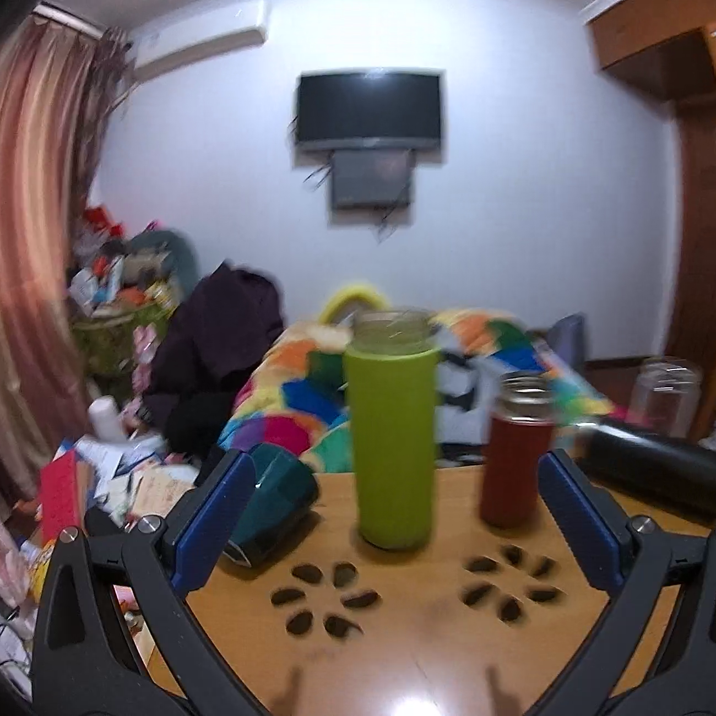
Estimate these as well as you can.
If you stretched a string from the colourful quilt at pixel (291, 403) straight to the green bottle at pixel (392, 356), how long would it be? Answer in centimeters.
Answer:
My estimate is 51.0 centimetres.
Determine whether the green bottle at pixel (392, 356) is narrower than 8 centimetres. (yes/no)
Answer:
yes
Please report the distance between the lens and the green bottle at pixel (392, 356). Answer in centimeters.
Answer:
The green bottle at pixel (392, 356) sits about 19.9 centimetres away.
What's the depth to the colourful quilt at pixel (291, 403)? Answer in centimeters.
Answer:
It's 65.4 centimetres away.
